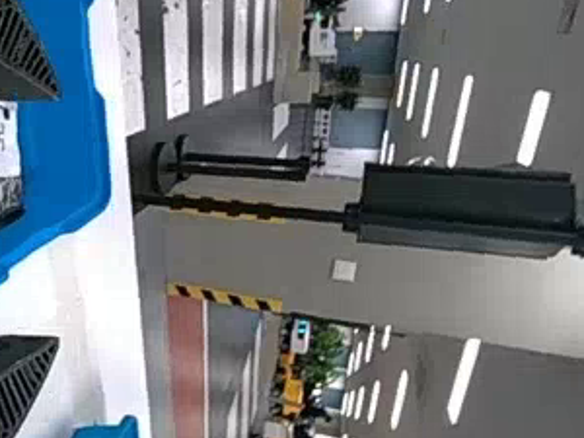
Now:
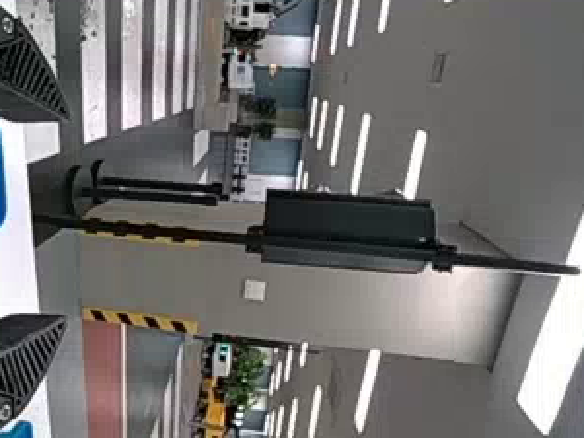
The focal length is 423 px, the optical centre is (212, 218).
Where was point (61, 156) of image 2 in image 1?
[146, 133]
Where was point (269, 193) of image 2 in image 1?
[368, 168]
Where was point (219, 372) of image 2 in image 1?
[296, 349]
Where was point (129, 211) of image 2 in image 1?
[213, 187]
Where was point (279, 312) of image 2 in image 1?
[371, 295]
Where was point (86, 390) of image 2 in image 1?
[171, 362]
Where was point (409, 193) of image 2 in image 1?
[526, 164]
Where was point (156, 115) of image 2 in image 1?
[237, 88]
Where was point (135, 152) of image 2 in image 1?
[216, 127]
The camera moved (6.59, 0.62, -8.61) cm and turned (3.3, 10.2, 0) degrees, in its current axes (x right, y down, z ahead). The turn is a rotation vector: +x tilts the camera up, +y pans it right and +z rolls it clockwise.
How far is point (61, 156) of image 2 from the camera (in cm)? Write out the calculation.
Same point in image 1: (146, 133)
Lens distortion: small
Corrected for the turn = (146, 133) rotated by (-3.3, -10.2, 0) degrees = (67, 155)
Parallax in x = 67 − 61 = 6 px, too small to triangulate
Depth ≈ 241.5 cm
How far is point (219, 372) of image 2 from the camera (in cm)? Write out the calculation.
Same point in image 1: (296, 349)
Lens distortion: small
Corrected for the turn = (296, 349) rotated by (-3.3, -10.2, 0) degrees = (220, 373)
Parallax in x = 220 − 219 = 1 px, too small to triangulate
Depth ≈ 984.4 cm
